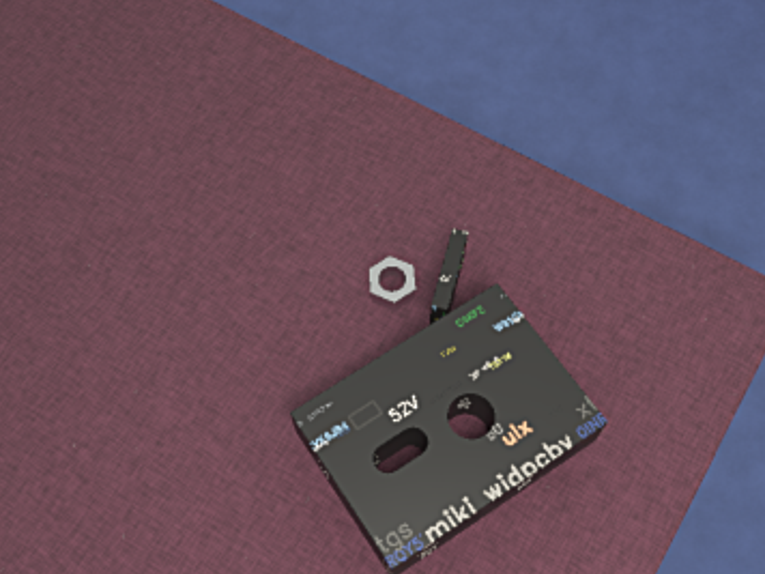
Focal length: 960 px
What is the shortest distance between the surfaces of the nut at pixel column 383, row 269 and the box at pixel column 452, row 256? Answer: 0.019 m
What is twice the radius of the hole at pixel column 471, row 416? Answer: 0.037 m
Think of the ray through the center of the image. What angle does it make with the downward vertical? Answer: 25 degrees
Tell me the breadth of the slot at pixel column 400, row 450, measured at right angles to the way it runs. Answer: 0.024 m
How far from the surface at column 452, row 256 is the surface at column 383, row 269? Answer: 0.066 m
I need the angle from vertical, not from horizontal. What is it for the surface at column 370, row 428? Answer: 90 degrees
